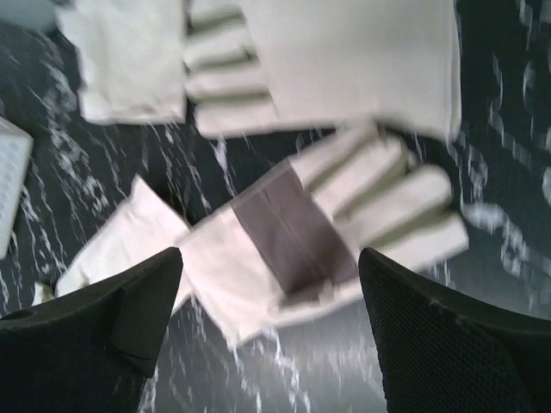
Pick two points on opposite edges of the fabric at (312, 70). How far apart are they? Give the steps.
True span ≈ 23.9 cm
Endpoints: (189, 70), (459, 70)
Span in pixels = 459 − 189 = 270 px
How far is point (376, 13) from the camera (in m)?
0.259
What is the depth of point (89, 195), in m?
0.421
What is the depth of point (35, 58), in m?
0.440
